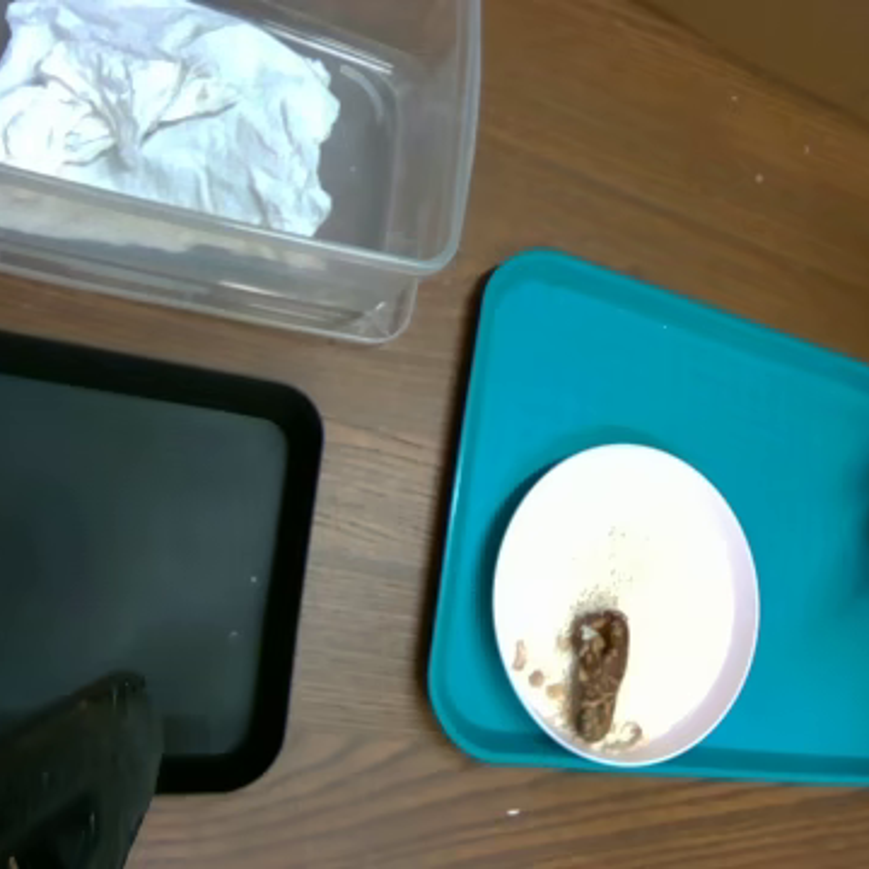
### If this photo were rotated 360 degrees, which side would the round white plate seen at 621,541 be on, right or left?
[A] left
[B] right
B

### With sorted(objs, key=lambda o: o.x), would the round white plate seen at 621,541 appear after or before a detection at the image's centre column?
[A] before
[B] after
B

### Where would you grab the black tray seen at 37,496, its right or left side, to pull it in toward the middle of the image?
[A] left
[B] right
B

